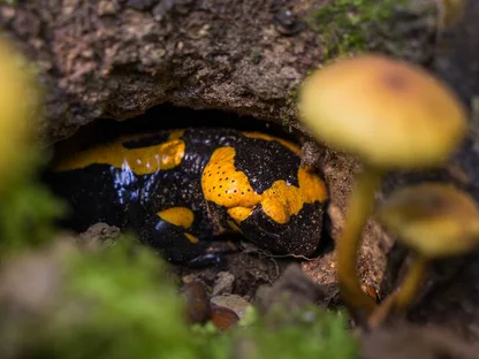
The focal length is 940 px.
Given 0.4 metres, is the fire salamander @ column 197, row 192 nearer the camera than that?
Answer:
yes
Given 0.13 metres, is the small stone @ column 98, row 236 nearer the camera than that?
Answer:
no
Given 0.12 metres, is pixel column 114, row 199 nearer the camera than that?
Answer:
no
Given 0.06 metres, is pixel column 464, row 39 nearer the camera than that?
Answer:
no
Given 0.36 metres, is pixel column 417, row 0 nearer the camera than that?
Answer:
yes
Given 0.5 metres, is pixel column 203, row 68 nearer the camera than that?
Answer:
yes
